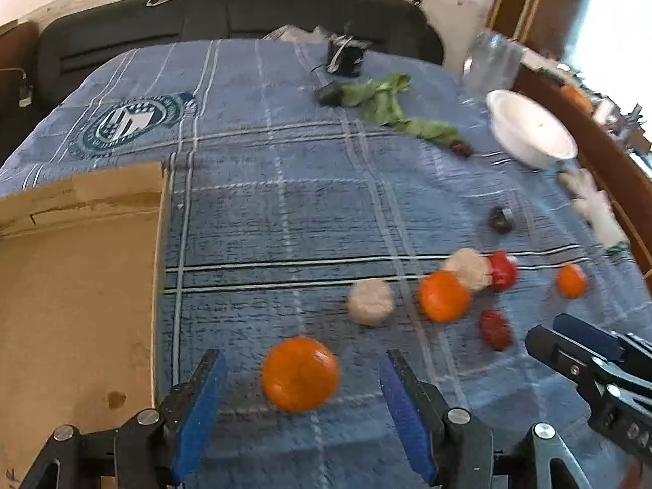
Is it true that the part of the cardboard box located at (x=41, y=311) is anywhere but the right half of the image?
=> yes
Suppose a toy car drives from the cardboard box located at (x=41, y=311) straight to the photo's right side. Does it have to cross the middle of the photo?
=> yes
